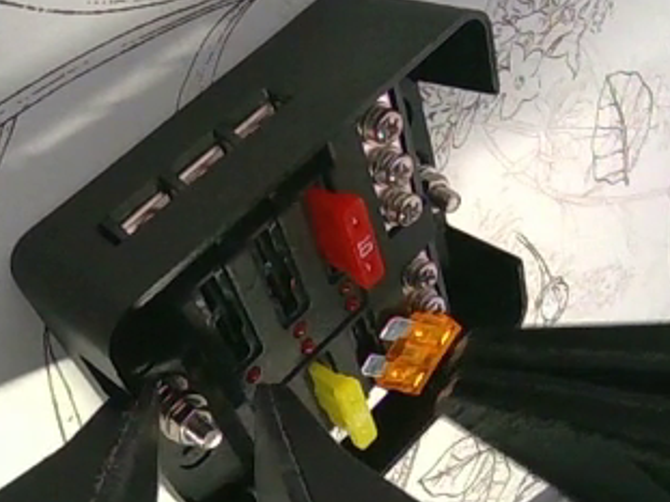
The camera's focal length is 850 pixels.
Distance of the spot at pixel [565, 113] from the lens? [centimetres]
Roughly 25.3 centimetres from the viewpoint.

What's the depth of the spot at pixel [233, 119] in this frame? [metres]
It's about 0.143 metres away.

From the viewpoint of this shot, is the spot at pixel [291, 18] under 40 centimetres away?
yes

